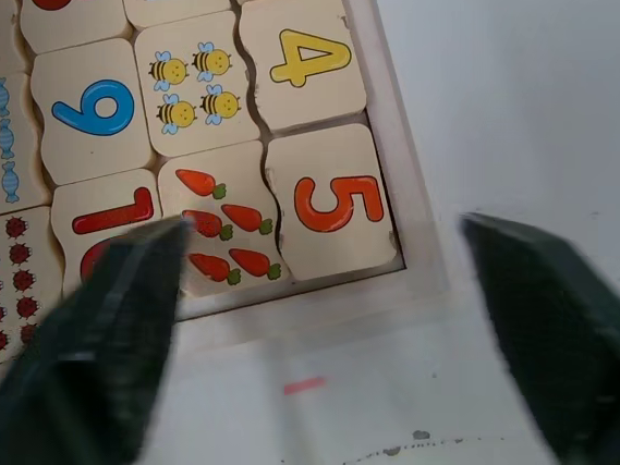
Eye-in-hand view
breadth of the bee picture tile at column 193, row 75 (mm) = 27
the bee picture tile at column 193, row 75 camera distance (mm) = 110
